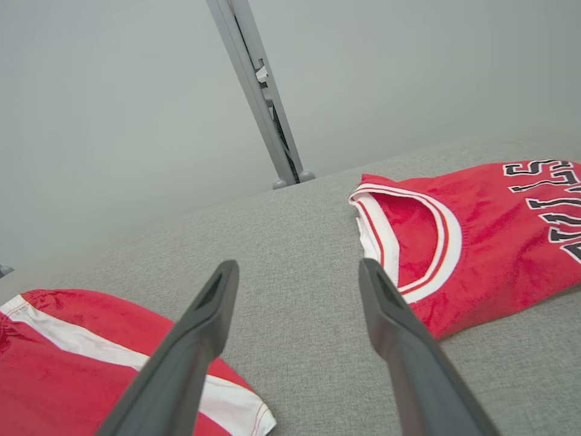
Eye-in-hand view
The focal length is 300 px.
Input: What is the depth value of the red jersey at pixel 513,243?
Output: 0.217 m
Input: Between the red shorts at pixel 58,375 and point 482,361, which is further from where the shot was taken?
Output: The red shorts at pixel 58,375
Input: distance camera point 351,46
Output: 0.616 m
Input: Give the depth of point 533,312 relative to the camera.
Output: 0.201 m
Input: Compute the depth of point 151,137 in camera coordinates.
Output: 0.719 m
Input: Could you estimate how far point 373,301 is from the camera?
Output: 0.088 m
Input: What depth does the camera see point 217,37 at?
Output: 0.611 m
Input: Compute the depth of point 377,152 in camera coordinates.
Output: 0.736 m
